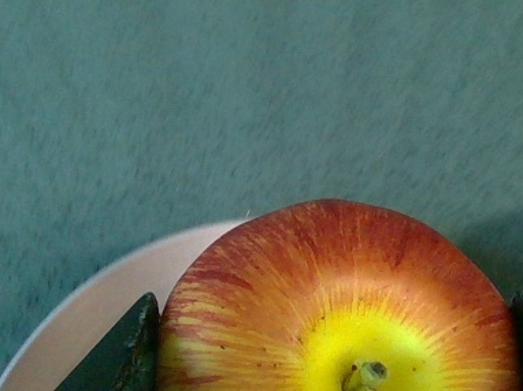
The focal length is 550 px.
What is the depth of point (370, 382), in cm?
8.1
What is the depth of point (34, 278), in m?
0.239
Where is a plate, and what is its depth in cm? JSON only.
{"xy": [60, 342], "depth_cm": 19.7}
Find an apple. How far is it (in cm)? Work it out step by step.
Pixel: (337, 364)
Opposite edges: (159, 353), (518, 353)
Apparent size = 518 - 159 = 359 px
Real size: about 5.9 cm
Distance = focal length * real size / apparent size = 550 * 5.9 / 359 = 9.0 cm
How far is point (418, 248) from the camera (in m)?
0.095
